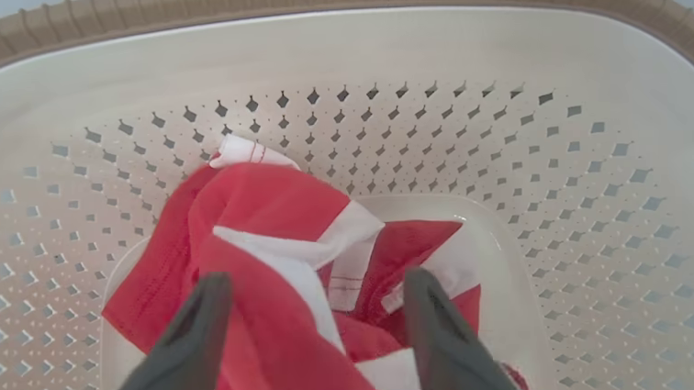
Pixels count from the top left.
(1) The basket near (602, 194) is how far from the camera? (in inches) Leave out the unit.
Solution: 6.6
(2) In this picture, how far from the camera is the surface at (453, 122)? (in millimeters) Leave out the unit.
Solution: 196
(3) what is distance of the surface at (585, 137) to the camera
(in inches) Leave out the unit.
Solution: 6.5
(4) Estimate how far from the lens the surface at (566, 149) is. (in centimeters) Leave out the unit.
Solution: 17.3
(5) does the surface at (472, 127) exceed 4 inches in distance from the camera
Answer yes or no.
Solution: yes
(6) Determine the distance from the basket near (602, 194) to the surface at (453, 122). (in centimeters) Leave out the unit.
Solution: 6.2
